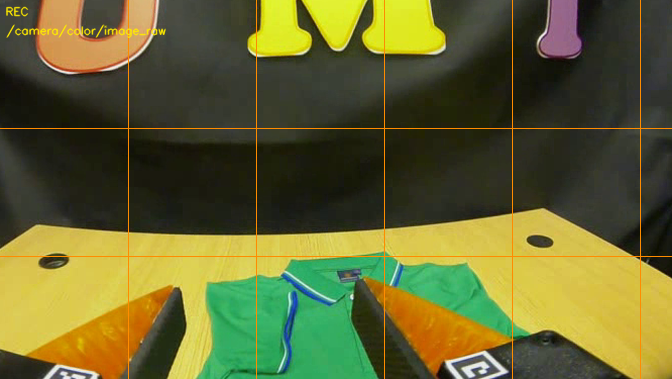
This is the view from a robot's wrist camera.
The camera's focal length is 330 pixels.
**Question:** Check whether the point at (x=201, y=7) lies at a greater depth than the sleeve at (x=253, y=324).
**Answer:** yes

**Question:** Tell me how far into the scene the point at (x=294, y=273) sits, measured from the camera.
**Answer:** about 45.3 centimetres

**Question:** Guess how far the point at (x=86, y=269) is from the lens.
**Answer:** about 37.8 centimetres

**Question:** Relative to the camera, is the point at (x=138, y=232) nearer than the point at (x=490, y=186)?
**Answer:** yes

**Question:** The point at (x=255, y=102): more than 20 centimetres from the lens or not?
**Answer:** yes

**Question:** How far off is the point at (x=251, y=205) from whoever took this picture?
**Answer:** about 56.1 centimetres

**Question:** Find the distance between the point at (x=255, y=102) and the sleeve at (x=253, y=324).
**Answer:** about 38.1 centimetres

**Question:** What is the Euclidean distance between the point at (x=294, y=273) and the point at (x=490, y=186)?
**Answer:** about 46.6 centimetres

